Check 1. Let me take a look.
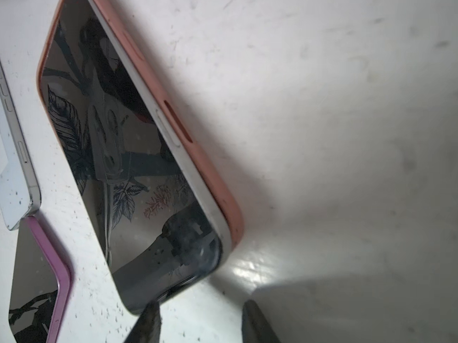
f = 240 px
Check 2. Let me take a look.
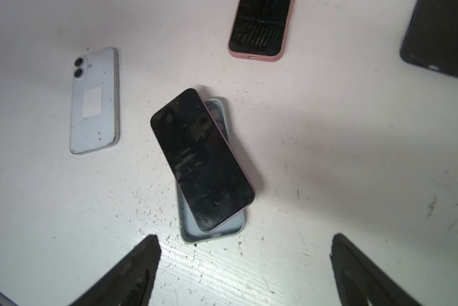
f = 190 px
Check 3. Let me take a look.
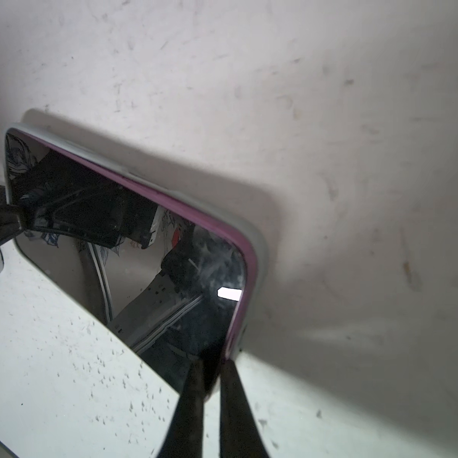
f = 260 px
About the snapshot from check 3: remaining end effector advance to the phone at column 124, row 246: 0.04 m
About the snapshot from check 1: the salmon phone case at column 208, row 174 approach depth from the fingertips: 0.02 m
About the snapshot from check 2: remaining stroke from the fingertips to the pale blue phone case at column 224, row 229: 0.08 m
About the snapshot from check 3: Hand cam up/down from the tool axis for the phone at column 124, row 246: up
